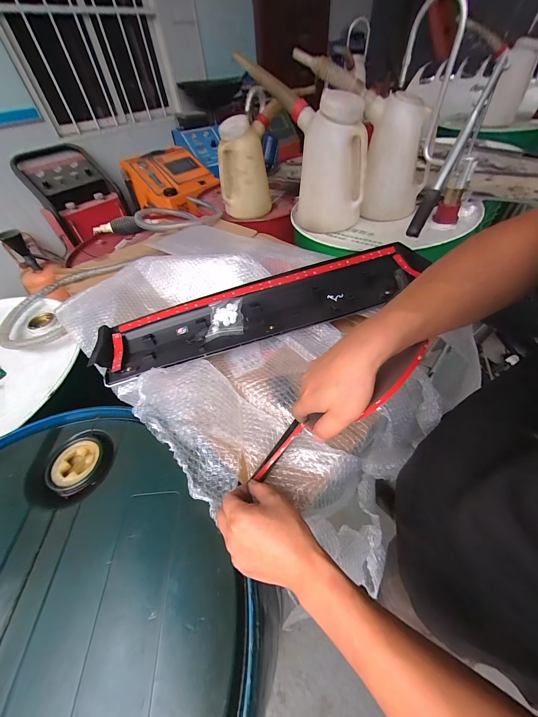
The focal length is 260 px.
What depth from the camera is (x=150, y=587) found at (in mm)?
303

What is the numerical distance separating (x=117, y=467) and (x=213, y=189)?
4.451 ft

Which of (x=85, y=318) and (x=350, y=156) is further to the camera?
(x=350, y=156)

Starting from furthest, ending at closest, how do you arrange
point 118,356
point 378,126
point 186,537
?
1. point 378,126
2. point 118,356
3. point 186,537

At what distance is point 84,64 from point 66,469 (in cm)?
243.8

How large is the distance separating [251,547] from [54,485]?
1.119 ft

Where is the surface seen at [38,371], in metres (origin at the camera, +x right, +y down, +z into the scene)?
(-0.528, 0.030, 0.601)

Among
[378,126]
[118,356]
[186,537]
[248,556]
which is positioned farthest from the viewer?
[378,126]

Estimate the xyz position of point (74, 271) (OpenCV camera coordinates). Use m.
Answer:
(-0.598, -0.269, 0.805)

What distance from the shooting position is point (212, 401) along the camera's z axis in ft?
1.412

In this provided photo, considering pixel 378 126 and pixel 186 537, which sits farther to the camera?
pixel 378 126

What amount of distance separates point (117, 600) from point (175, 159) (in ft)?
6.865

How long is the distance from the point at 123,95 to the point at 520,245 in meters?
2.540

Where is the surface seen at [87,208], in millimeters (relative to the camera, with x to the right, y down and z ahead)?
(-1097, -908, 1585)

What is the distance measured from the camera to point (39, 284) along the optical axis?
5.443ft

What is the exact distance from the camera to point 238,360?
0.534m

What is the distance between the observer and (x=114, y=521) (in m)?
0.351

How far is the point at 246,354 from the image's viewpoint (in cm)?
54.5

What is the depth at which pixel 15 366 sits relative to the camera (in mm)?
616

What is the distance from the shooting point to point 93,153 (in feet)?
5.606

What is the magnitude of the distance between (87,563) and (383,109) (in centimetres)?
109.7

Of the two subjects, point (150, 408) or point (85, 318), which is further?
point (85, 318)

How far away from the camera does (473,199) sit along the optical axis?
782 mm
